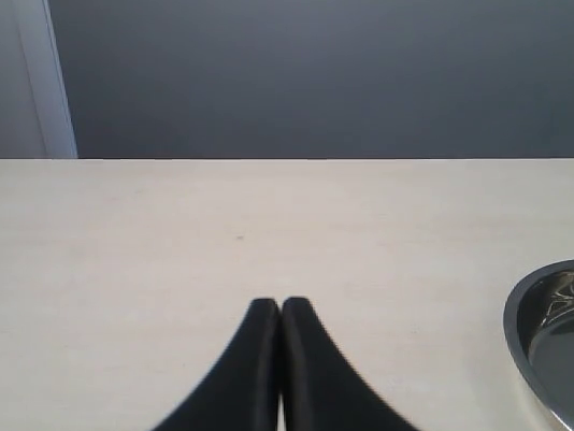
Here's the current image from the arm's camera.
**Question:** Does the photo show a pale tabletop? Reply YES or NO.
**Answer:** YES

